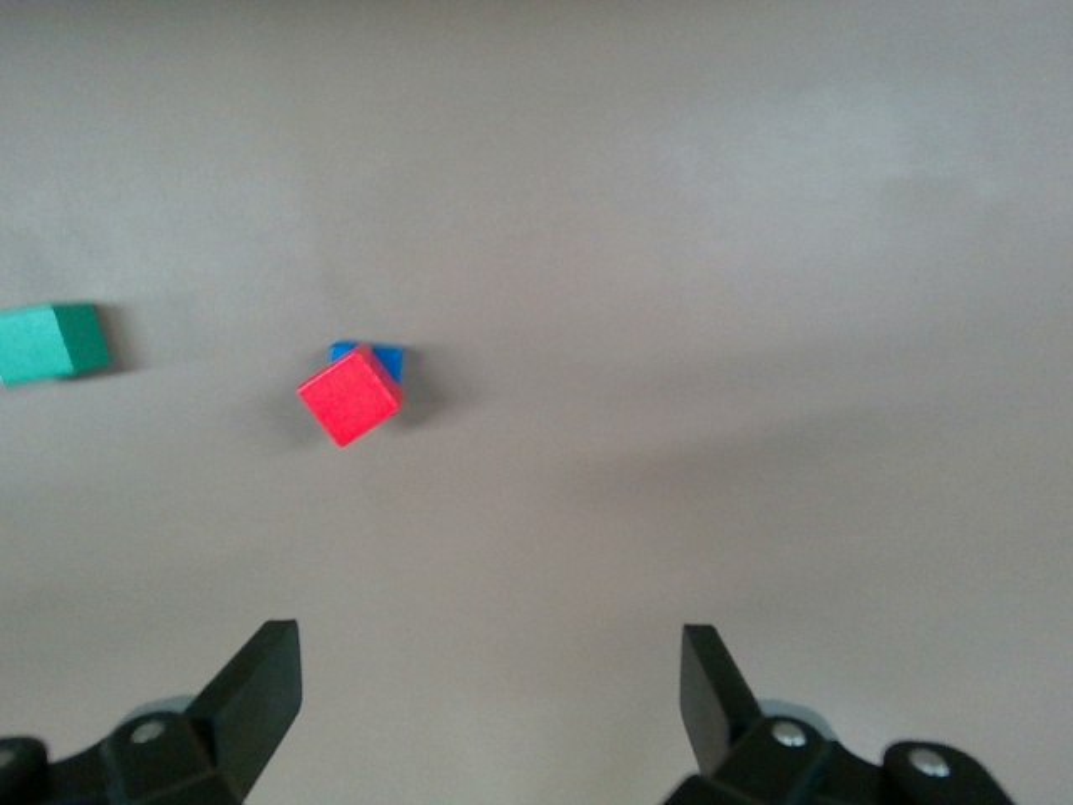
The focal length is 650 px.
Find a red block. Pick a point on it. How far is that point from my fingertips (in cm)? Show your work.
Where the fingertips would meet: pixel (498, 641), depth ≈ 16.4 cm
Red block: pixel (352, 394), depth ≈ 43.0 cm
Ahead = object depth - fingertip depth = 43.0 - 16.4 = 26.6 cm
Right of the fingertips ≈ -11.4 cm
Down from the fingertips ≈ -6.6 cm
Straight-line distance = √(ahead² + right² + down²) = √(26.6² + (-11.4)² + (-6.6)²) = 29.7 cm
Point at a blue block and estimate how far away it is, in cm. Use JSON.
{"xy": [389, 353], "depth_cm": 47.9}
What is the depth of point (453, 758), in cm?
58.6
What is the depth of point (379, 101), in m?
0.48
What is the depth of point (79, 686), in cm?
53.2
